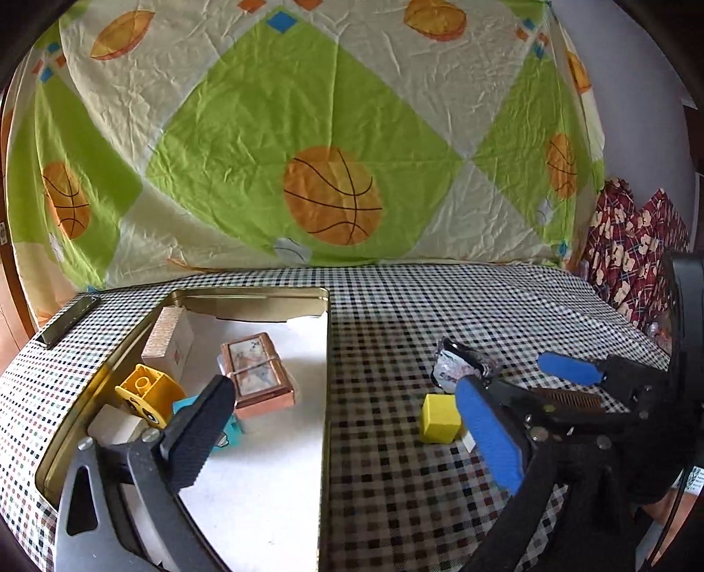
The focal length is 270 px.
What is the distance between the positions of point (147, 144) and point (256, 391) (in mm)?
410

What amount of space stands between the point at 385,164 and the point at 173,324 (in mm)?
366

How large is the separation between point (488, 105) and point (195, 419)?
0.581m

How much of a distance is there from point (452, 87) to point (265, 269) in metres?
0.474

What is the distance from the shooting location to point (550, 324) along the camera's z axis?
320mm

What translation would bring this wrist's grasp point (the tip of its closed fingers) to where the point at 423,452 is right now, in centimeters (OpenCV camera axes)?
(5.9, 7.8, 4.0)

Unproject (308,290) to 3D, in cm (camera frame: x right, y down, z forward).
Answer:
(-3.9, -1.1, 29.2)

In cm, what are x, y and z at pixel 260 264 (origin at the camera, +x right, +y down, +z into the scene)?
(-14.6, -6.4, 45.3)

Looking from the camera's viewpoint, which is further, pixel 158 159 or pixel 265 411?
pixel 158 159

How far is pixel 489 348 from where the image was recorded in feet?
0.917

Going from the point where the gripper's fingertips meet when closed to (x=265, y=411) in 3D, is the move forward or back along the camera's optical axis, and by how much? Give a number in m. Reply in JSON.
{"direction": "forward", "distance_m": 0.032}

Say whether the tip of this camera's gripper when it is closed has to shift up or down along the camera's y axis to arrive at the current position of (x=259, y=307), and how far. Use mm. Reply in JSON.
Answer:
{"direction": "up", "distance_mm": 27}

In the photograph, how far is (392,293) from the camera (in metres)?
0.396

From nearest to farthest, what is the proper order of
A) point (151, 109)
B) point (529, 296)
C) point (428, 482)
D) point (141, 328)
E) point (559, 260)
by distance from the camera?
point (428, 482) < point (141, 328) < point (151, 109) < point (529, 296) < point (559, 260)

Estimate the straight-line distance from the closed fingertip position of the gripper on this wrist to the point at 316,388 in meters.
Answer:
0.105

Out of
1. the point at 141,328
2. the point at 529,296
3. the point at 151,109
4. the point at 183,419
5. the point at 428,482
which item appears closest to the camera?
the point at 183,419

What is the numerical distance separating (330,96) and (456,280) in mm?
366

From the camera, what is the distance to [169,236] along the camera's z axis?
0.381 metres

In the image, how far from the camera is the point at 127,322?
30.1cm

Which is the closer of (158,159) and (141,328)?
(141,328)

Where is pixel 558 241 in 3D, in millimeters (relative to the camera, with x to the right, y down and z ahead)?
(531, -147, 499)

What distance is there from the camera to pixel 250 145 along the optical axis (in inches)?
12.85

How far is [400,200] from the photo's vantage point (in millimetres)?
412

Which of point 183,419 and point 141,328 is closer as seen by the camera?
point 183,419

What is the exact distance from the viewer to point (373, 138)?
1.168ft

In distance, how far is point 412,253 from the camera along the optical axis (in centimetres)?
47.1

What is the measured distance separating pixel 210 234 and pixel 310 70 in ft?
1.009
